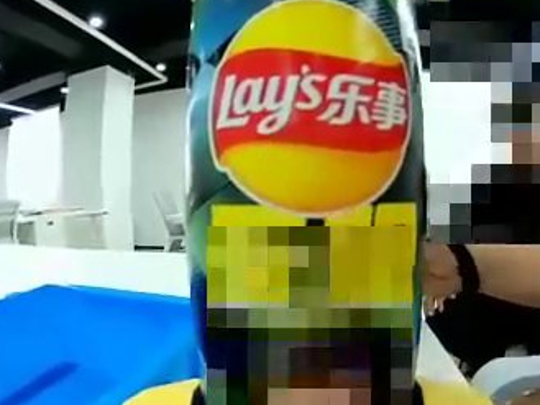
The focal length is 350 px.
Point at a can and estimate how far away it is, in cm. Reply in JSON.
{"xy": [304, 171], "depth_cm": 6.6}
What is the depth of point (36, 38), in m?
2.663
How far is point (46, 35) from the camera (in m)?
2.697
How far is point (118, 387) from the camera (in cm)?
10.3
